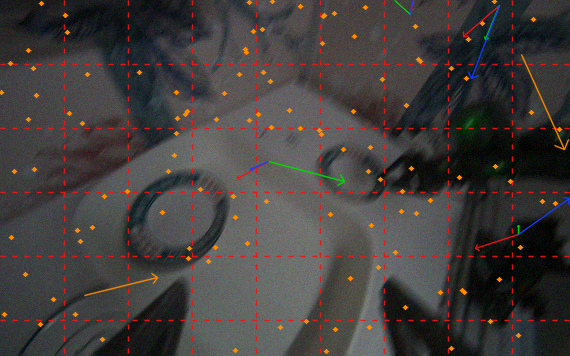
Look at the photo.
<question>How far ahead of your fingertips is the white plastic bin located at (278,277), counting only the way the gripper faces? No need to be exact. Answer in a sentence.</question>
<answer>The forward offset of the white plastic bin located at (278,277) from the gripper's fingertips along the approach axis is 0.20 metres.</answer>
